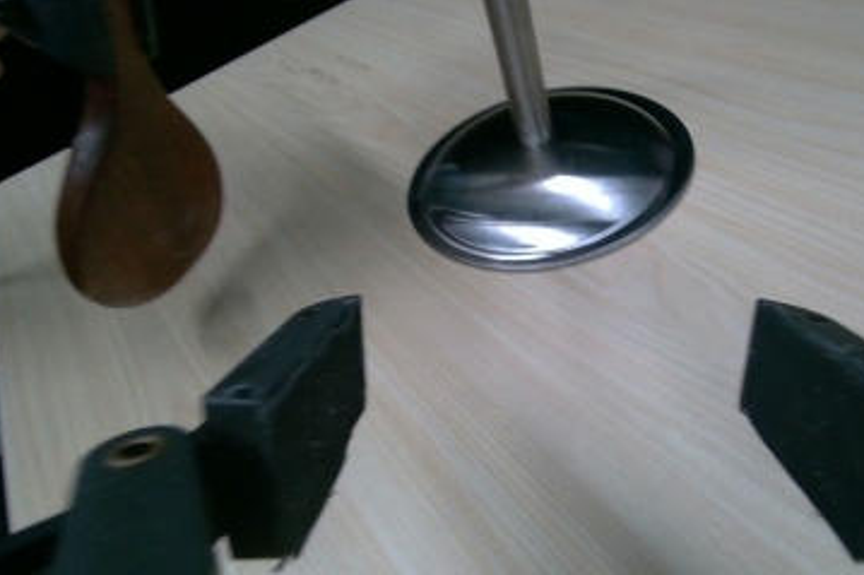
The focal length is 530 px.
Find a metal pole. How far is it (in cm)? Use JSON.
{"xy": [511, 27], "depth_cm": 21.5}
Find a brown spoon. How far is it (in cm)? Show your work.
Location: (140, 208)
Endpoints: (74, 143), (217, 173)
Span in pixels = sqrt((217 - 74)^2 + (173 - 143)^2) = 146 px
True span ≈ 4.9 cm
Depth = focal length * true span / span in pixels = 530 * 4.9 / 146 = 17.8 cm
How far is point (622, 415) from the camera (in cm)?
17.7
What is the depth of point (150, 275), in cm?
19.9
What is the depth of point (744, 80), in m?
0.286
